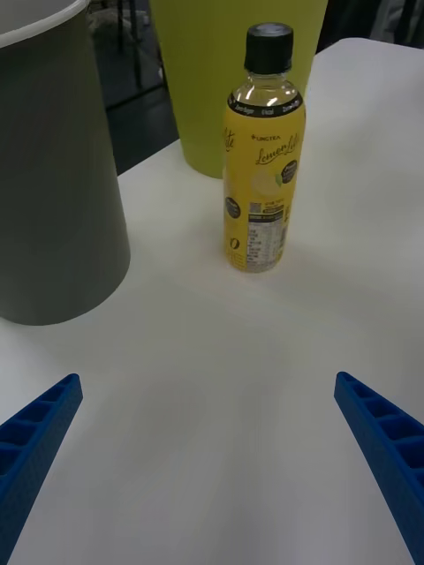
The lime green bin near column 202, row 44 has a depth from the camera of 33.4 cm.
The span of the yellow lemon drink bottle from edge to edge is 5.9 cm.
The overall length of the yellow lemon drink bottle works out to 20.5 cm.
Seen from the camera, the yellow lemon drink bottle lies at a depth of 23.9 cm.
